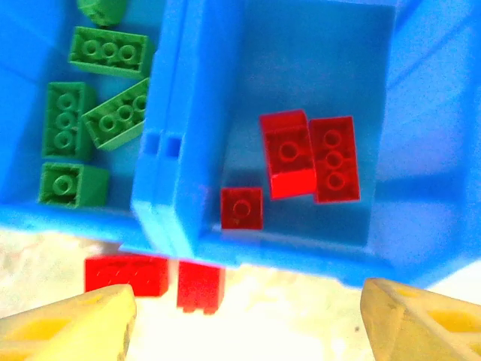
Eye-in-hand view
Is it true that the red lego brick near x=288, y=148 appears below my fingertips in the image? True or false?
false
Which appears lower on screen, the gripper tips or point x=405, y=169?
the gripper tips
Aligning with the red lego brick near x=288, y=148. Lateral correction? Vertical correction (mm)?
right: 30 mm, then up: 6 mm
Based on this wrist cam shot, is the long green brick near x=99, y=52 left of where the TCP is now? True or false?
true
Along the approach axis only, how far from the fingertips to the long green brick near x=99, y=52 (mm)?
approx. 198 mm
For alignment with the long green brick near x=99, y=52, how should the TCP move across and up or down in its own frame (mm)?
left: 122 mm, then up: 68 mm
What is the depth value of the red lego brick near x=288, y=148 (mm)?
approx. 206 mm
